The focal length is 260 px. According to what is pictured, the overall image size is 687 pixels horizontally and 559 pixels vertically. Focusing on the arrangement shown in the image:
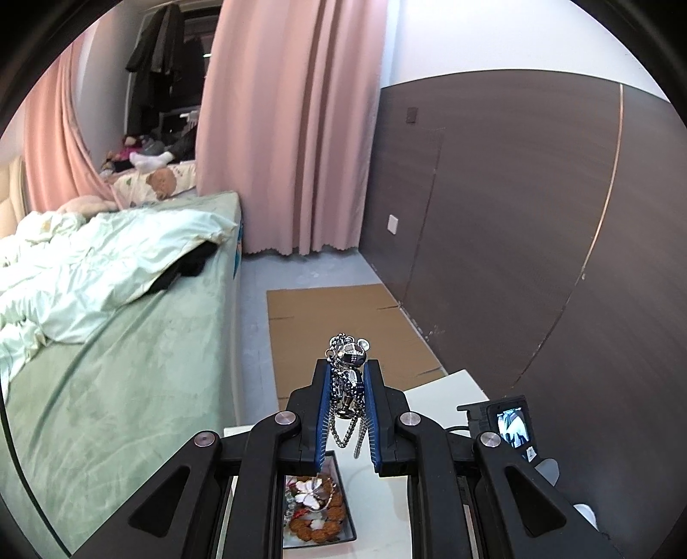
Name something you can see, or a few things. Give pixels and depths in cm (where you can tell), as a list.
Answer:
- rumpled pale green quilt [106,257]
- bed [129,326]: 43.6 cm

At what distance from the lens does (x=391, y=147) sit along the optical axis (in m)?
1.29

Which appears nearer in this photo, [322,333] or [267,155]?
[322,333]

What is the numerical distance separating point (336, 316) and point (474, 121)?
1.05 meters

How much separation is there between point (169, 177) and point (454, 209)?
1565 millimetres

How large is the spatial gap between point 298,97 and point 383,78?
594 mm

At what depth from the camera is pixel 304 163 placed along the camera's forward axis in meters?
1.33

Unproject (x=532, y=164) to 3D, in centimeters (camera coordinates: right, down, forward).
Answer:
(54.1, -38.8, 55.0)

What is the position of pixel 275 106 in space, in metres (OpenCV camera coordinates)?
(-0.383, -1.056, 1.136)

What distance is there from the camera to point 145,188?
1175mm

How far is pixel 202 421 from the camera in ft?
1.07

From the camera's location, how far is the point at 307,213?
151.0 cm

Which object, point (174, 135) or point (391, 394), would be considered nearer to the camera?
point (391, 394)

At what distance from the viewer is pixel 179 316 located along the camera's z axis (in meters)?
0.51

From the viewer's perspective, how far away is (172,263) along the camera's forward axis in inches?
22.87

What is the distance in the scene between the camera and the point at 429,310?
1.15 meters

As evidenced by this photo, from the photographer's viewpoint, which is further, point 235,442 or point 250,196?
point 250,196

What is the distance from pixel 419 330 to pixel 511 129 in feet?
3.13
